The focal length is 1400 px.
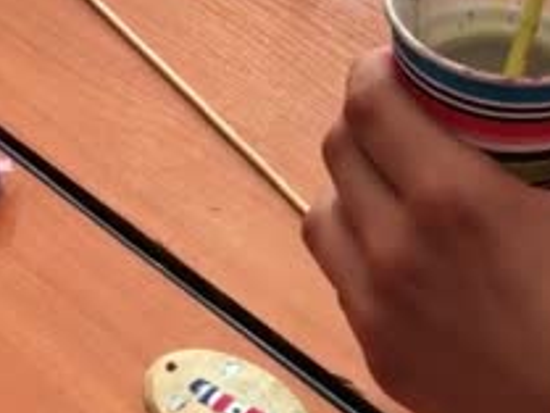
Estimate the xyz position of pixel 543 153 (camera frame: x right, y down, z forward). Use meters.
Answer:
(0.09, -0.02, 0.46)

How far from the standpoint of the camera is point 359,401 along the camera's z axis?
60cm

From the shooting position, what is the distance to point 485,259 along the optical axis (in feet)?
1.53

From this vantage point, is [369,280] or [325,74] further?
[325,74]

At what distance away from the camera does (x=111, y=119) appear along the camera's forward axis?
2.36ft

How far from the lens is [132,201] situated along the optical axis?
2.22ft

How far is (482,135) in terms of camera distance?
1.50 feet

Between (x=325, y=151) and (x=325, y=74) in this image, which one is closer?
(x=325, y=151)

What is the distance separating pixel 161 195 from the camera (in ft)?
2.23

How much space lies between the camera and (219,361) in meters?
0.60

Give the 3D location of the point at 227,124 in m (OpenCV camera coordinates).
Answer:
(-0.02, -0.04, 0.71)

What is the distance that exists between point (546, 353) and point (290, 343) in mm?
170

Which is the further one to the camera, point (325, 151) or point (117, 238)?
point (117, 238)

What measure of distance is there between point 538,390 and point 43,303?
0.25m

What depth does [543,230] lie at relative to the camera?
470mm

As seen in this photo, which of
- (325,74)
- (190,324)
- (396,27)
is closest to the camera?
(396,27)

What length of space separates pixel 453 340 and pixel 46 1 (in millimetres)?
390

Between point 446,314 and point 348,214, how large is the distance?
0.17 ft

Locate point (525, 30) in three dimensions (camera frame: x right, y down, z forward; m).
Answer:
(0.08, -0.06, 0.46)

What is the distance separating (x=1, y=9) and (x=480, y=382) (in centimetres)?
40

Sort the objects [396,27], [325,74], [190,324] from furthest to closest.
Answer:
[325,74] → [190,324] → [396,27]

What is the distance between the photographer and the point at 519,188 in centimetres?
46
